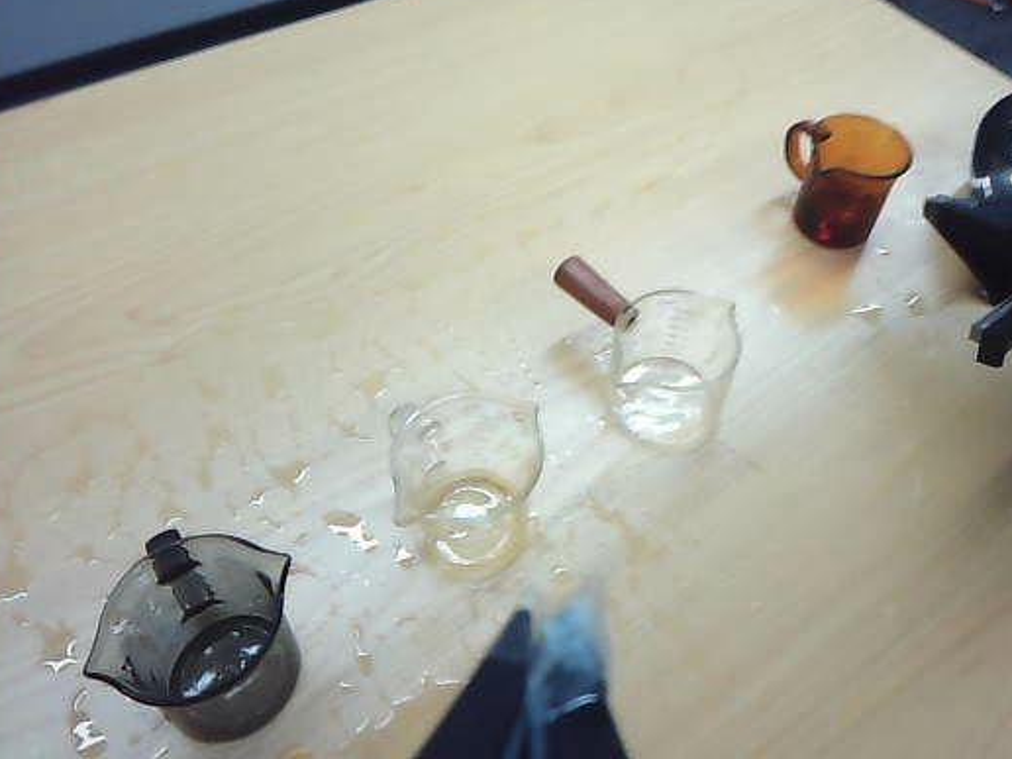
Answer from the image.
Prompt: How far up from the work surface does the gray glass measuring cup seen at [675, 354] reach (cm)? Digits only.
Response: 4

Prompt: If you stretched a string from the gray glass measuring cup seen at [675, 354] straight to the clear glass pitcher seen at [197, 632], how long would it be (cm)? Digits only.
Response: 25

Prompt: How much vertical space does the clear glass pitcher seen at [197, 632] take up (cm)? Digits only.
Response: 6

